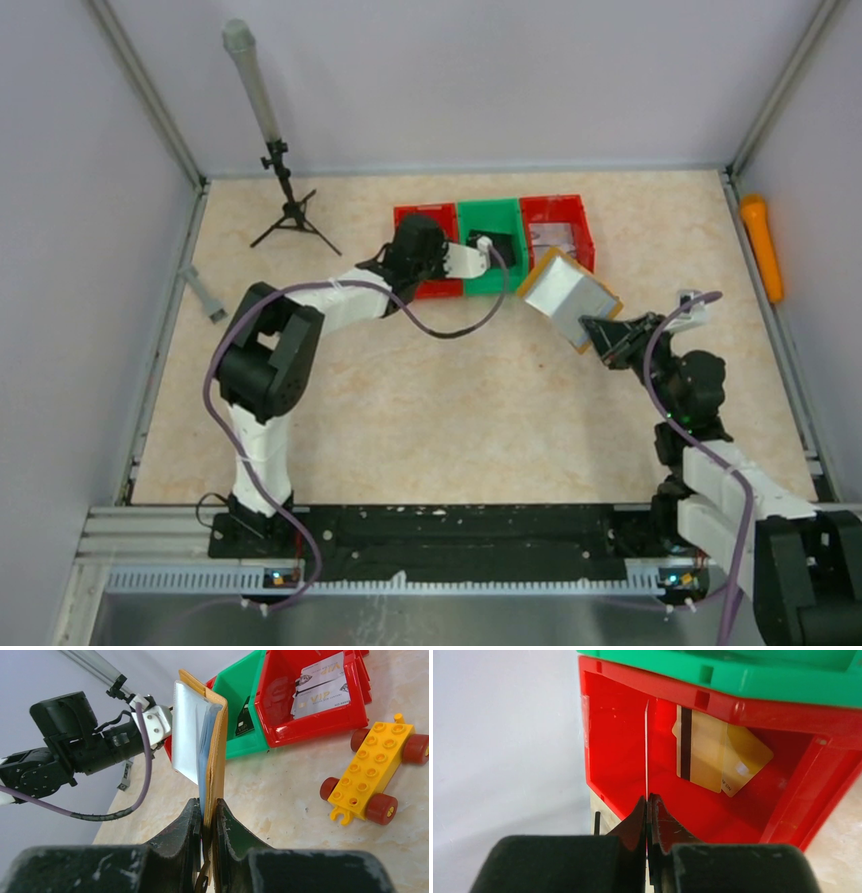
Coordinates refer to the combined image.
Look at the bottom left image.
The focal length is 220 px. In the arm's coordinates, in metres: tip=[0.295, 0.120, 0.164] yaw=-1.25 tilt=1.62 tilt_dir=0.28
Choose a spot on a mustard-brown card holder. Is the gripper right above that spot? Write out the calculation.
Mustard-brown card holder: at (218, 751)
Going straight down, the gripper lands at: (308, 865)
Offset right in the image ~ 0.032 m (measured parallel to the ground, though from here the point appears left of the landing spot)
Offset up in the image ~ 0.006 m
Image right, in the arm's axes = (cos(yaw), sin(yaw)) = (cos(-1.25), sin(-1.25)) = (0.315, -0.949)
Image up, in the arm's axes = (-sin(yaw), cos(yaw)) = (0.949, 0.315)
Move = offset right * image right + offset up * image up = 0.032 * (0.315, -0.949) + 0.006 * (0.949, 0.315) = (0.016, -0.028) m
Goal = tip + move = (0.295, 0.120) + (0.016, -0.028) = (0.311, 0.092) m
Distance to move = sqrt(0.016**2 + (-0.028)**2) = 0.032 m
Lined up (within 0.02 m)? 0.032 >= 0.02, so no
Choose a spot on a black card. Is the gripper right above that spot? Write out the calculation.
Black card: at (244, 723)
Going straight down, the gripper lands at: (308, 865)
Offset right in the image ~ -0.033 m
Offset up in the image ~ 0.270 m
Image right, in the arm's axes = (cos(yaw), sin(yaw)) = (cos(-1.25), sin(-1.25)) = (0.315, -0.949)
Image up, in the arm's axes = (-sin(yaw), cos(yaw)) = (0.949, 0.315)
Move = offset right * image right + offset up * image up = -0.033 * (0.315, -0.949) + 0.270 * (0.949, 0.315) = (0.246, 0.116) m
Goal = tip + move = (0.295, 0.120) + (0.246, 0.116) = (0.541, 0.236) m
Distance to move = sqrt(0.246**2 + 0.116**2) = 0.272 m
Lined up (within 0.02 m)? 0.272 >= 0.02, so no
